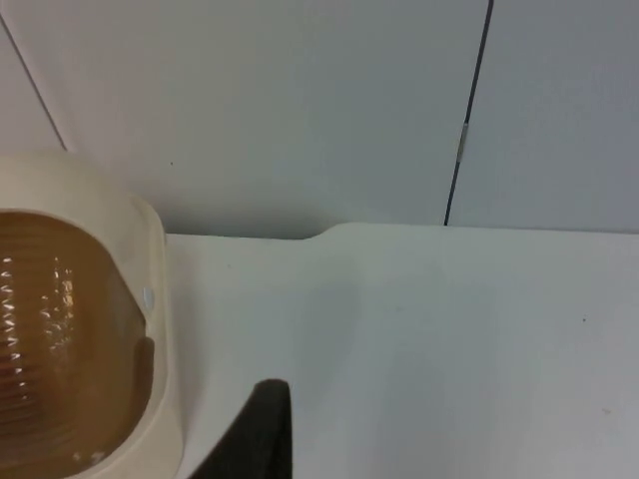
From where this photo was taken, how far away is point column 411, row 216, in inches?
Estimated at 26.6 inches.
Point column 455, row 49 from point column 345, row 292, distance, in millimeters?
Roughly 263 millimeters.
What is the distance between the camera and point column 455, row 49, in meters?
It's roughly 0.498 meters from the lens.
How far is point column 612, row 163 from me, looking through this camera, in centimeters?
It's 58.6 centimeters away.
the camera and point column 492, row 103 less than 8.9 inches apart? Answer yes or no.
No
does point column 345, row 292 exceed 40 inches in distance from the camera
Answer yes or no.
No
